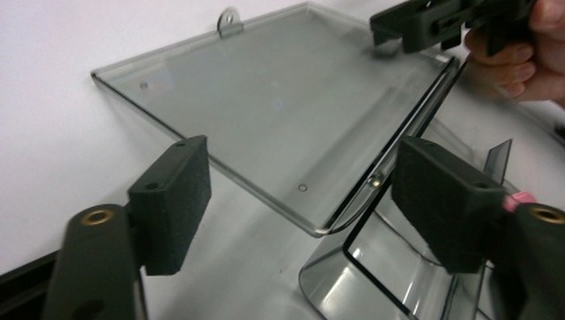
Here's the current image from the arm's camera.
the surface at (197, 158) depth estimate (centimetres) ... 8.7
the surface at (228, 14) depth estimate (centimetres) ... 19.9
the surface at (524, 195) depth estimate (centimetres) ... 19.8
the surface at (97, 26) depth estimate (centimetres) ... 15.2
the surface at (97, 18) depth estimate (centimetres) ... 15.4
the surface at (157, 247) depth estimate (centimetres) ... 6.9
